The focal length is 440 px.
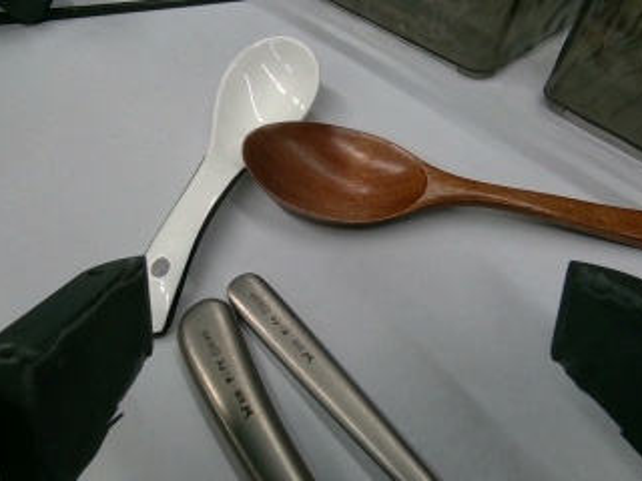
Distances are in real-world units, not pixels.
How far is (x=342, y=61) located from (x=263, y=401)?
16.7 cm

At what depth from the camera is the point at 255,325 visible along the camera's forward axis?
12.8cm

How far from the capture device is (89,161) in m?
0.179

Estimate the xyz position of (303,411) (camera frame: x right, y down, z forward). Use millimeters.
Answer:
(-5, 46, 116)

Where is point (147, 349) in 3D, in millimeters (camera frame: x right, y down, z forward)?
(-31, 20, 77)

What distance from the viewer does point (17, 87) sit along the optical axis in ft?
0.702

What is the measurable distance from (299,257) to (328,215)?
0.055ft

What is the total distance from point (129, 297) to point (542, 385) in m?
0.108

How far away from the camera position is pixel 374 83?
0.203 meters

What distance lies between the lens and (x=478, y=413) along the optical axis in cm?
11.5

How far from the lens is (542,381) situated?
0.393 feet

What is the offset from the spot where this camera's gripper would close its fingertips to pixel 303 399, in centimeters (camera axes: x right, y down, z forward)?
(-1.0, 3.7, 0.5)

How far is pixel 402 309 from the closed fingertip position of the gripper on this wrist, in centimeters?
3.2

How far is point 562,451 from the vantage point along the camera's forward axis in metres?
0.109

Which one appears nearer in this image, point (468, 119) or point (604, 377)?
point (604, 377)

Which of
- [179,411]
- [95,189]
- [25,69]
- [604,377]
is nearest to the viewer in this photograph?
[604,377]

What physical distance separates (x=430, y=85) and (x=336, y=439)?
15.9 cm

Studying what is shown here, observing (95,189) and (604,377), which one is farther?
(95,189)

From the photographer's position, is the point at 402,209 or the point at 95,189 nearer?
the point at 402,209

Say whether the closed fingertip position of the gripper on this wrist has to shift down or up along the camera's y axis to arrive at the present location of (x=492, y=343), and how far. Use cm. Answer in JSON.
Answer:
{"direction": "down", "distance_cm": 2.3}

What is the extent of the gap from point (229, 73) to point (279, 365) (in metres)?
0.125

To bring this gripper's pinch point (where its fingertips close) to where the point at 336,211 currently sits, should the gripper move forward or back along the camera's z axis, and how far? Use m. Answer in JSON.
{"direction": "forward", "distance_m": 0.033}

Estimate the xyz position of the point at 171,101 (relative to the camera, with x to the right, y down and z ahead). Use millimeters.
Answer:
(-70, -65, 201)

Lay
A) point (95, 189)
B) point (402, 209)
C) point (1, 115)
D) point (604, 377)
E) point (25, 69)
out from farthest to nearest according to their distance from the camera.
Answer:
point (25, 69)
point (1, 115)
point (95, 189)
point (402, 209)
point (604, 377)

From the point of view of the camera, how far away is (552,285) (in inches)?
5.41

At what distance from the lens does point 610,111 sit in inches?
6.66

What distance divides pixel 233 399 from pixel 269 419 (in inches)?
0.43
